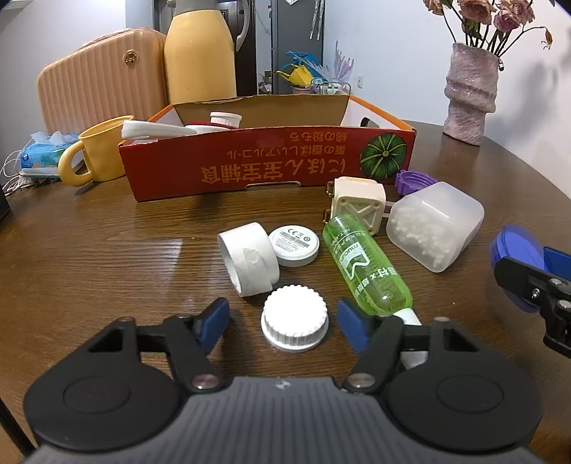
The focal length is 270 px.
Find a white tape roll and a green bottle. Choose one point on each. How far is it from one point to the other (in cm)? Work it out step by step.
White tape roll: pixel (248, 257), depth ≈ 14.9 cm
Green bottle: pixel (363, 264), depth ≈ 15.9 cm
Difference in the image plane ≈ 6.9 cm
Depth difference = 15.9 − 14.9 = 1.0 cm
Total distance = √(difference in the image plane² + depth difference²) = √(6.9² + 1.0²) = 7.0 cm
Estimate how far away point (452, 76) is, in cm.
44.0
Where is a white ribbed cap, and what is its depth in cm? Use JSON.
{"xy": [295, 323], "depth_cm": 14.3}
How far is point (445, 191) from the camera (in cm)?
21.2
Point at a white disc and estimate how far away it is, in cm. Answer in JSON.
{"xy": [293, 245], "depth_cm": 20.3}
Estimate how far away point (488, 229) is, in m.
0.236
